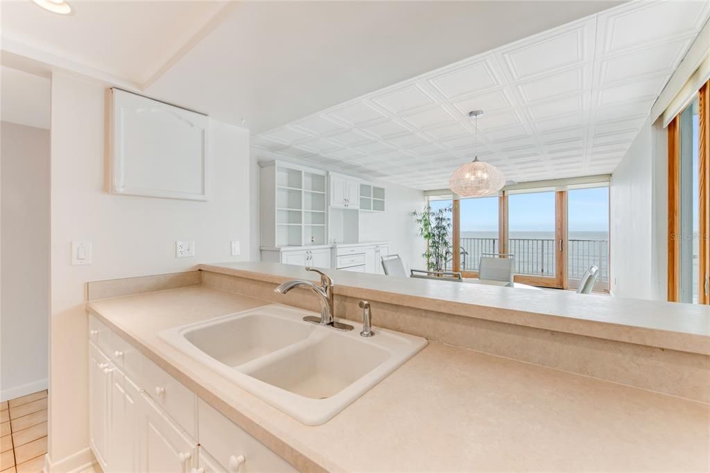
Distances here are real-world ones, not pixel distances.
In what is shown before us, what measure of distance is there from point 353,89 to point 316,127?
1.49 metres

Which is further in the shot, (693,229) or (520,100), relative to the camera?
(520,100)

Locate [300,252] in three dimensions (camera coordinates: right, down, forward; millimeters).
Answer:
(-694, 208, 3818)

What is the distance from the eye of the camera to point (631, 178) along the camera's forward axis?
360 cm

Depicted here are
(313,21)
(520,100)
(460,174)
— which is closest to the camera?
(313,21)

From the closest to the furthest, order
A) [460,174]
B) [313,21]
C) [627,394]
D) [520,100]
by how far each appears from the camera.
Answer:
[627,394] → [313,21] → [520,100] → [460,174]

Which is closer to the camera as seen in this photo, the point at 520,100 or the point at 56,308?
the point at 56,308

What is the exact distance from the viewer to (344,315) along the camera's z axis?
4.14 ft

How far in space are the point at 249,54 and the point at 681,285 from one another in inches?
128

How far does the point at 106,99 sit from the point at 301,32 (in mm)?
1293

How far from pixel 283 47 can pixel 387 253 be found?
15.7 feet

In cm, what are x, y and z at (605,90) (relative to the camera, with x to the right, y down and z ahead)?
(196, -114, 235)

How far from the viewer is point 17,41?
1422mm

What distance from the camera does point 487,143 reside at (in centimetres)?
369

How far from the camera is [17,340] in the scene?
2.40 m

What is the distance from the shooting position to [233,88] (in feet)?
5.64

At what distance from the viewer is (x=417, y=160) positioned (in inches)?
178

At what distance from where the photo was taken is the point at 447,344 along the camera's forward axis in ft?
3.26

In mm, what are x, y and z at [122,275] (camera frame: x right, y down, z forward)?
(-1384, 233, 1782)

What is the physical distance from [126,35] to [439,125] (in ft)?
8.36

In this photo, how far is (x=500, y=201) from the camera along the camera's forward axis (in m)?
6.65

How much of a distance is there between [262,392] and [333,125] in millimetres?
2826
